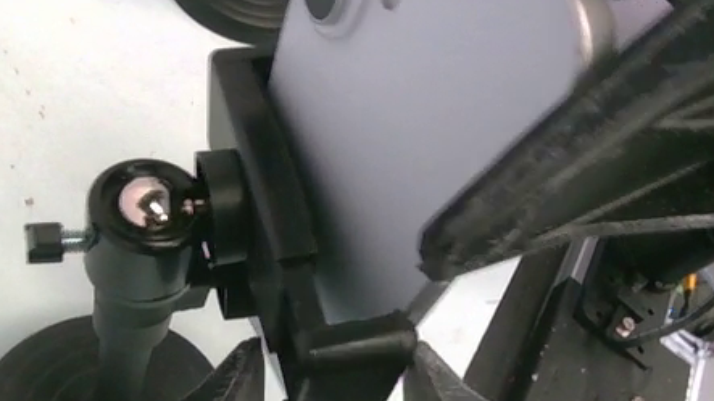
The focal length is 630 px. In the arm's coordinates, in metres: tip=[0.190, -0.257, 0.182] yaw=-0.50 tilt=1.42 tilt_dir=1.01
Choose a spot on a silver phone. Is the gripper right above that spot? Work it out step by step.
Silver phone: pixel (440, 26)
Going straight down, the gripper lands at: (332, 340)
Offset right in the picture ≈ -0.011 m (measured in the arm's xy plane; from this camera angle, the point appears right of the landing spot)
Offset up in the picture ≈ 0.027 m
Picture right, in the arm's axes = (cos(yaw), sin(yaw)) = (cos(-0.50), sin(-0.50)) = (0.878, -0.479)
Picture up, in the arm's axes = (-sin(yaw), cos(yaw)) = (0.479, 0.878)
Move = offset right × picture right + offset up × picture up = -0.011 × (0.878, -0.479) + 0.027 × (0.479, 0.878) = (0.003, 0.029) m
Target = tip + move = (0.190, -0.257) + (0.003, 0.029) = (0.193, -0.228) m
Length of the move = √(0.003² + 0.029²) = 0.029 m
Lined up (within 0.02 m)? 0.029 ≥ 0.02, so no
